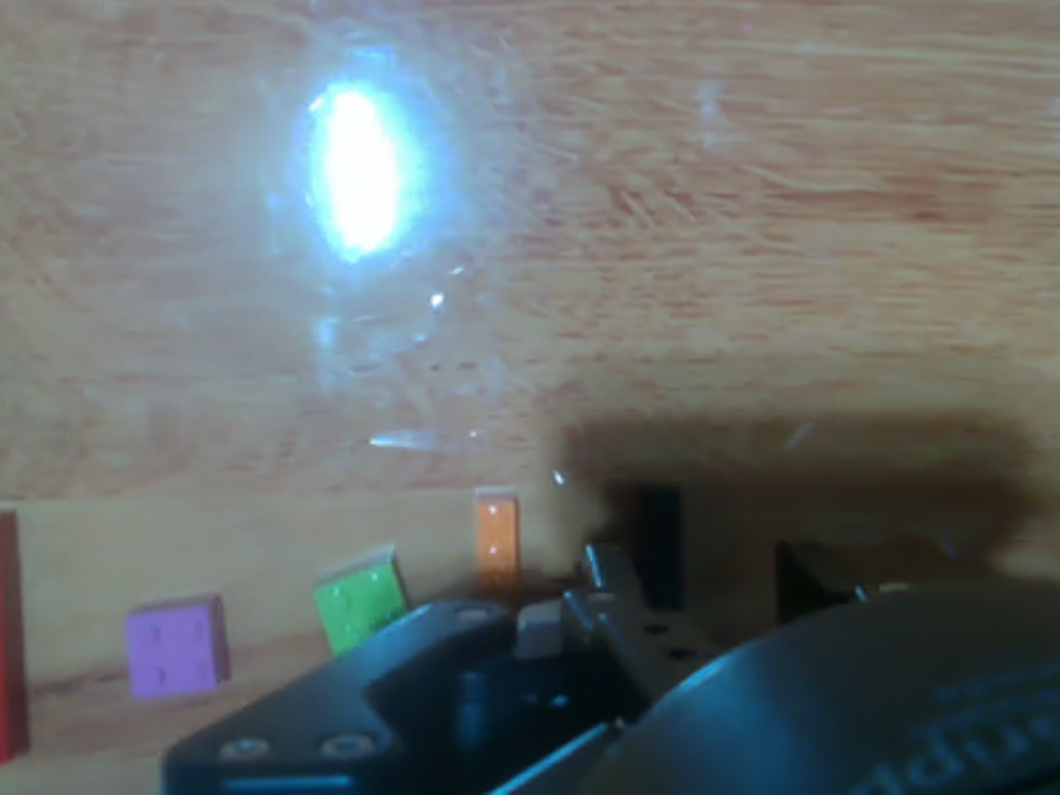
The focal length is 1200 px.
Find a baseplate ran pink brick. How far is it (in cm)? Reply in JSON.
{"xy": [174, 631], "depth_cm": 23.3}
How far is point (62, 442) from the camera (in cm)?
24.2
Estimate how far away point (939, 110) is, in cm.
24.6
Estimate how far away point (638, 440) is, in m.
0.24
